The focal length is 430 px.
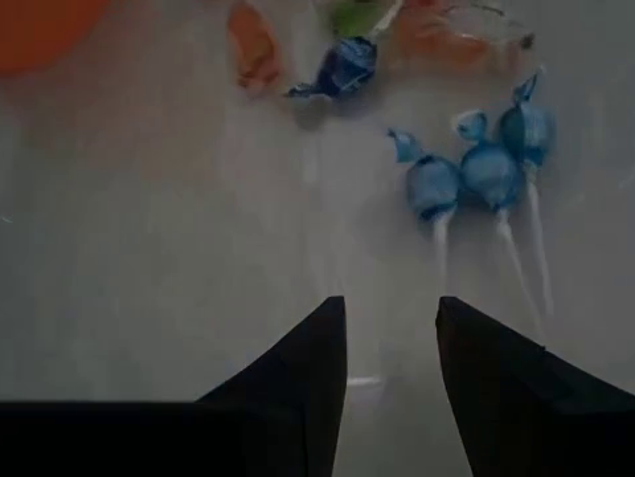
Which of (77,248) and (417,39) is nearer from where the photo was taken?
(417,39)

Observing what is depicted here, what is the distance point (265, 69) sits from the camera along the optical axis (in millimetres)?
208

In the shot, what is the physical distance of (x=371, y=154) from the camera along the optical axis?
0.612 ft

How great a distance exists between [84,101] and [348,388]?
210 mm

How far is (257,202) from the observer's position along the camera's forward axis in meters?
0.19

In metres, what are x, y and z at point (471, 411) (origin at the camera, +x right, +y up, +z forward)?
(0.030, -0.034, 0.082)

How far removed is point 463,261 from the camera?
16.0 cm

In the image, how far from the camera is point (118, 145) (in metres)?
0.23

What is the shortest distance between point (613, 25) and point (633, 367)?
0.474 feet

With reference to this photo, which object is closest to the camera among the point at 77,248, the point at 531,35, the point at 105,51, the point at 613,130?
the point at 613,130

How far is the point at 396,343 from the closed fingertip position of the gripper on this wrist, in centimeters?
5.5

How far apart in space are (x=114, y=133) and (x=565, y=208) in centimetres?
21.7

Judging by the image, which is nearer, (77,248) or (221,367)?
(221,367)

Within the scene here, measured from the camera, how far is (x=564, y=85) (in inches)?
6.80

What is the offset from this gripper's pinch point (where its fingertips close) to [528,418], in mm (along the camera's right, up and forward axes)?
(11, -8, -47)

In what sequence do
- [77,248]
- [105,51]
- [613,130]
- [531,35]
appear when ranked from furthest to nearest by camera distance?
[105,51] > [77,248] > [531,35] > [613,130]

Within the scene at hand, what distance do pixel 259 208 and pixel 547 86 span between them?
5.28 inches

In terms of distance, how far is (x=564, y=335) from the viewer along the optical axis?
0.466 feet

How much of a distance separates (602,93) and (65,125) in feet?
0.87

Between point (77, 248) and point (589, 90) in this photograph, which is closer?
point (589, 90)

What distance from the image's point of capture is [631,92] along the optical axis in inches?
6.45

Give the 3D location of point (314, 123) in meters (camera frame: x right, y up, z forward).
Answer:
(-0.001, 0.053, 0.199)

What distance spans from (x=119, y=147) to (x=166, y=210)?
4.9 centimetres

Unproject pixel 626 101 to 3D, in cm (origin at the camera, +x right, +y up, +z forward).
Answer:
(12.5, 5.6, 16.3)

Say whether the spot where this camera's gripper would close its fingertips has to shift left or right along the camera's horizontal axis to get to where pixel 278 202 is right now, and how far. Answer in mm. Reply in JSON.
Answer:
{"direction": "left", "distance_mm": 37}

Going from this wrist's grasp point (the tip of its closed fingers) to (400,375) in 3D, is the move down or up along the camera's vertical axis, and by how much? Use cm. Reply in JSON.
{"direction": "down", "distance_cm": 3.1}

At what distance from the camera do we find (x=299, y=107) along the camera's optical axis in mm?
204
